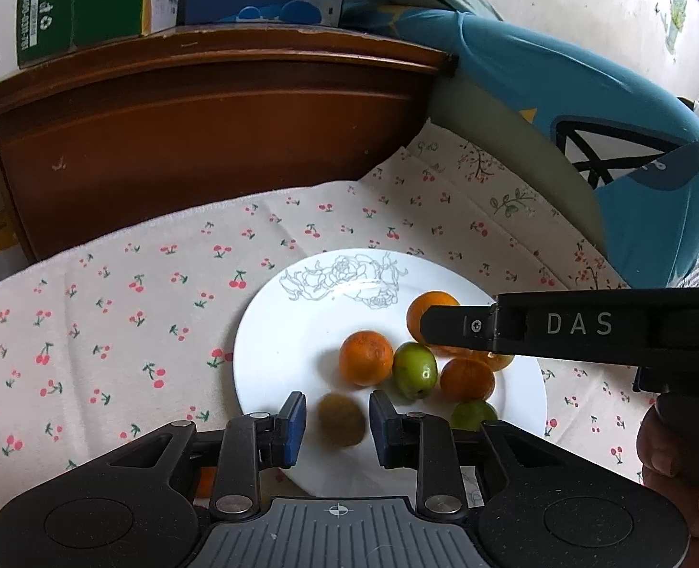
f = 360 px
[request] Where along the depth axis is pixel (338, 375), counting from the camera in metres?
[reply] about 0.210m
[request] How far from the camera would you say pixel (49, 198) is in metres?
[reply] about 0.242m
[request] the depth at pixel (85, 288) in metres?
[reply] about 0.219m
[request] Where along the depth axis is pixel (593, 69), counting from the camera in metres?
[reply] about 0.203m
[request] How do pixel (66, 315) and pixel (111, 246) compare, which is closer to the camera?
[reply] pixel (66, 315)
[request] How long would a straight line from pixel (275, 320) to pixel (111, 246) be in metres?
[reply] about 0.167m
